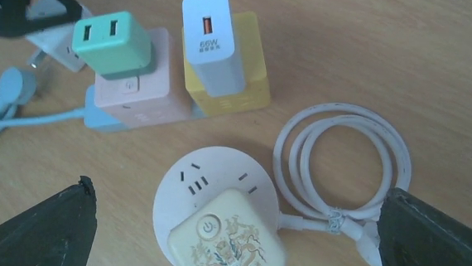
If this photo were rotated 90 degrees clockwise, would the green adapter at (114, 45) end up below or above the white plug adapter at (209, 171)?
Answer: above
If the arm on the image's right takes whichever of the two is further right, which does it take, the white plug adapter at (209, 171) or the green adapter at (114, 45)?
Answer: the white plug adapter
